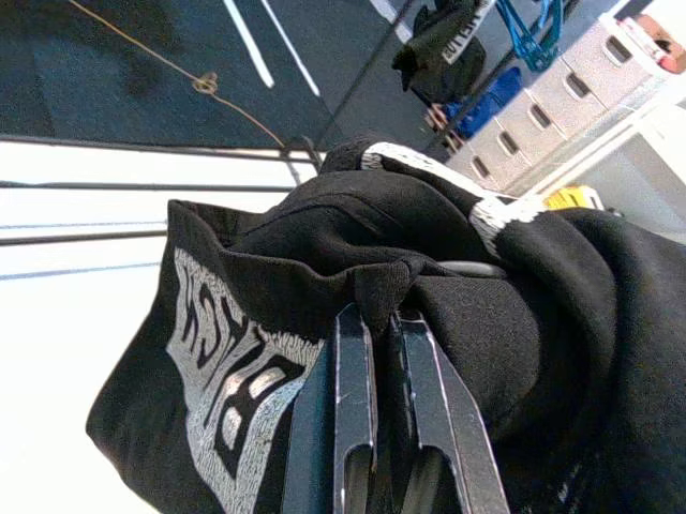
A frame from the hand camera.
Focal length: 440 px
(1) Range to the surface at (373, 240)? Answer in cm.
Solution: 12.5 cm
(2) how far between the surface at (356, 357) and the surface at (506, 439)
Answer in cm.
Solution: 5.2 cm
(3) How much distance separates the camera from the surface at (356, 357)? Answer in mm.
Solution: 78 mm
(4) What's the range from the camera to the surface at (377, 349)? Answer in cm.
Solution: 9.3 cm
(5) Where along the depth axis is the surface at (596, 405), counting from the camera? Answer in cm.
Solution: 9.9 cm
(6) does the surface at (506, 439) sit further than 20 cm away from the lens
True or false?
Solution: false
